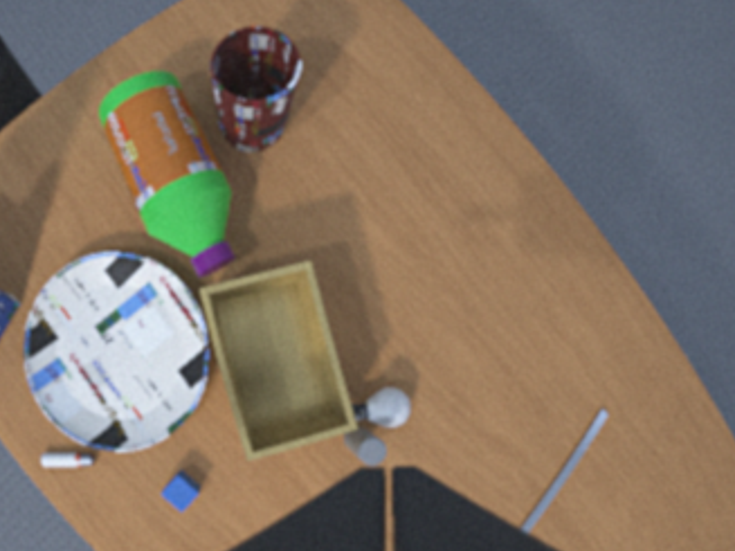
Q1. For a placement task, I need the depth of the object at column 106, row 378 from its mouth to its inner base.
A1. 16 mm

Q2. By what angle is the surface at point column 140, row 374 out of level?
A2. 0 degrees

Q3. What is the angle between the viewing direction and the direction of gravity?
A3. 15 degrees

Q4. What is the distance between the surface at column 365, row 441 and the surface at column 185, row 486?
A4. 141 mm

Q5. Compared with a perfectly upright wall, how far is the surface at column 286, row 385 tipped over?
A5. 90 degrees

